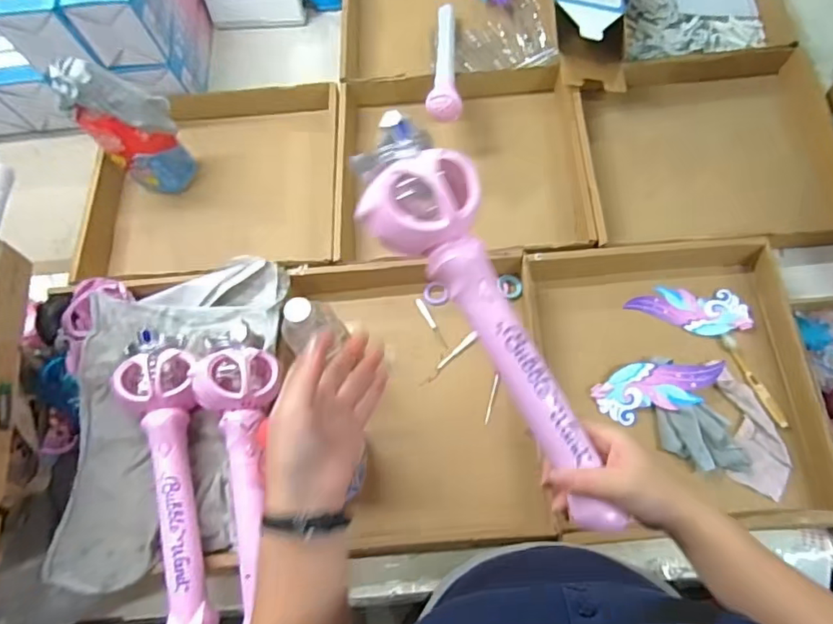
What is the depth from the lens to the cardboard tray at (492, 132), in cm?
86.8
